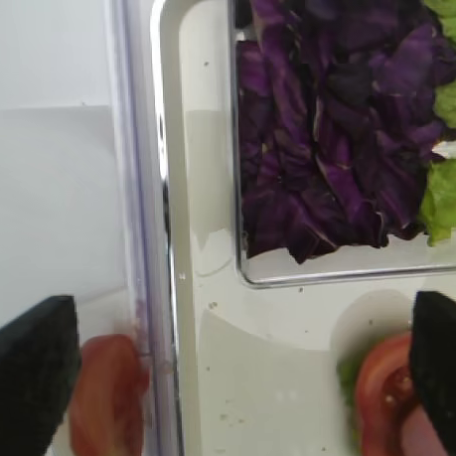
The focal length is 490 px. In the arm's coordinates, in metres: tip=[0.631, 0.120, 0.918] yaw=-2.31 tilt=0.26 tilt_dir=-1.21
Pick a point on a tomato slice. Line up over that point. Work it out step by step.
Tomato slice: pixel (112, 384)
Spot straight below the gripper: (212, 234)
Offset right in the image ≈ -0.047 m
Offset up in the image ≈ -0.059 m
Image right, in the arm's axes = (cos(yaw), sin(yaw)) = (cos(-2.31), sin(-2.31)) = (-0.674, -0.739)
Image up, in the arm's axes = (-sin(yaw), cos(yaw)) = (0.739, -0.674)
Move = offset right * image right + offset up * image up = -0.047 * (-0.674, -0.739) + (-0.059) * (0.739, -0.674) = (-0.012, 0.074) m
Goal = tip + move = (0.631, 0.120) + (-0.012, 0.074) = (0.619, 0.194) m
Length of the move = sqrt((-0.012)^2 + 0.074^2) = 0.075 m
Lined up to begin with (within 0.02 m)? 0.075 >= 0.02, so no
